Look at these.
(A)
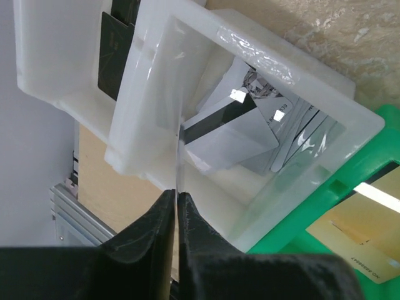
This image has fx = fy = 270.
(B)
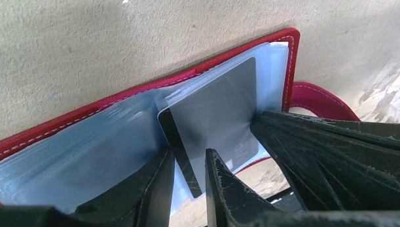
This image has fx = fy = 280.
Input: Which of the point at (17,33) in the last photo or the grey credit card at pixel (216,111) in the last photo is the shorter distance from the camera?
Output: The point at (17,33) in the last photo.
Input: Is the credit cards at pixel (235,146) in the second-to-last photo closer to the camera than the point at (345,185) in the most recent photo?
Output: No.
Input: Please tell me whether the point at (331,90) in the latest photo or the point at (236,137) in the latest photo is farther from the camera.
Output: The point at (331,90) in the latest photo.
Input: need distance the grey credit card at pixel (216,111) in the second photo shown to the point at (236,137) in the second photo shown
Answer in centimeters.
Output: 2.9 cm.
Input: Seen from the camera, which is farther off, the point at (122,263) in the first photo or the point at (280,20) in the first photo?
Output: The point at (280,20) in the first photo.
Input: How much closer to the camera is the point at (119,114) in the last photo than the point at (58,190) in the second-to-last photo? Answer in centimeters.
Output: 34.1 cm.
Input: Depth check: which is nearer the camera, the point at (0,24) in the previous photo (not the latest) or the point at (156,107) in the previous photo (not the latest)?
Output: The point at (156,107) in the previous photo (not the latest).
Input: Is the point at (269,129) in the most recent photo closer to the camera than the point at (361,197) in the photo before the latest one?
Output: Yes.
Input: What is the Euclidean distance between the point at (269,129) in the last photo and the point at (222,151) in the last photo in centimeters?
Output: 3.1 cm.
